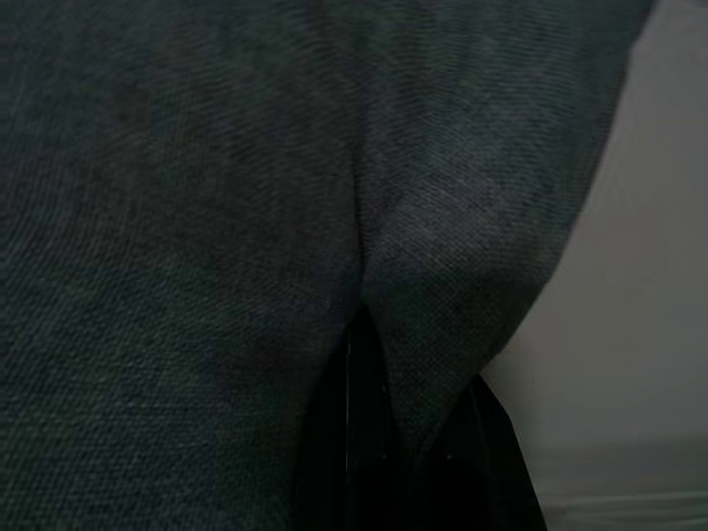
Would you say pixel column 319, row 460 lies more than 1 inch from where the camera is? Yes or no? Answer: Yes.
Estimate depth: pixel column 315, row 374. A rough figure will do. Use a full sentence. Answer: Measured from the camera, pixel column 315, row 374 is 3 inches away.
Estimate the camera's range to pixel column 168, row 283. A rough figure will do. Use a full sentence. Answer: As far as I can tell, pixel column 168, row 283 is 3 inches from the camera.
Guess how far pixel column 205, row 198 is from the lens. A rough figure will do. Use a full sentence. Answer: From the lens, pixel column 205, row 198 is about 3 inches away.
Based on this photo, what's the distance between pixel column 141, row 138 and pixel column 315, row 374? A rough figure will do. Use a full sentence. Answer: The distance of pixel column 141, row 138 from pixel column 315, row 374 is about 2 inches.
